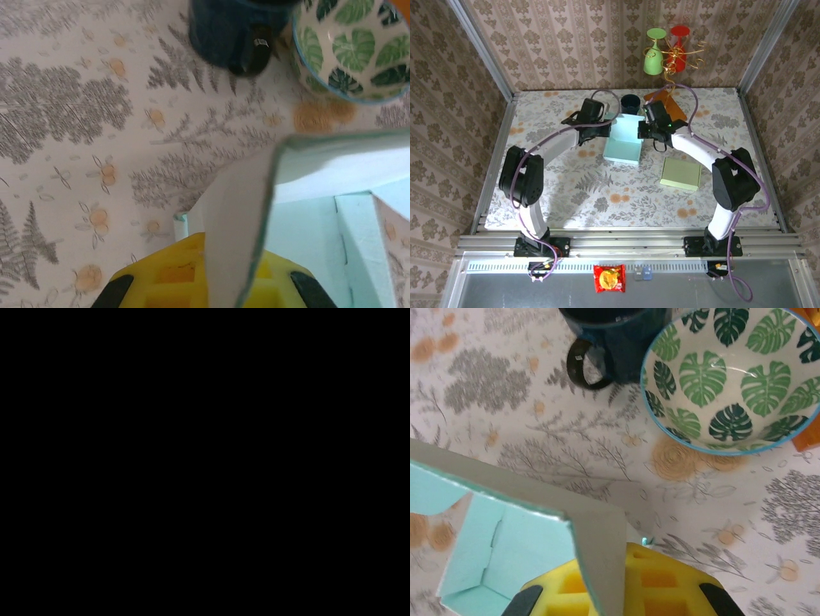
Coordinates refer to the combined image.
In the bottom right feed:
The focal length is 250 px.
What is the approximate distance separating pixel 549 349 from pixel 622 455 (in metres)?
0.158

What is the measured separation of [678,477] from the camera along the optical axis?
219 millimetres

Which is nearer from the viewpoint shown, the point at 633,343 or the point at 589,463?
the point at 633,343

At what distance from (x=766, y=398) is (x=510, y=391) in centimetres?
25.9

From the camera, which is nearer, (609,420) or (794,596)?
(794,596)

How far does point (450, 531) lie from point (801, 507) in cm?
32.8

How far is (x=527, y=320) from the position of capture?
306 mm

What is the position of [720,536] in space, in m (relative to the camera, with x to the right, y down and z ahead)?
(0.084, 0.060, 0.200)

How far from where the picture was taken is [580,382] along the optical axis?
0.635 ft

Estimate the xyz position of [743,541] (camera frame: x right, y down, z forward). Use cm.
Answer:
(10.0, 6.3, 19.6)

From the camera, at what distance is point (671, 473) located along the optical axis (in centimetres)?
22.1

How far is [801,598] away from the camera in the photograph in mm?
179

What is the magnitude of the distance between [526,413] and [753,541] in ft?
0.814

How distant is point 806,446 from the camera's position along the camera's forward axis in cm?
18.9

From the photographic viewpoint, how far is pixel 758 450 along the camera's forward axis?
0.157 m

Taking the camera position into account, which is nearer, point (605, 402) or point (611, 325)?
point (611, 325)

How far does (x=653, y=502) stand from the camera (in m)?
0.219

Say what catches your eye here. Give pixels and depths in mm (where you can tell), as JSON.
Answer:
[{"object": "leaf-patterned bowl", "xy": [730, 378], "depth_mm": 218}, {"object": "box", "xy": [506, 558]}]
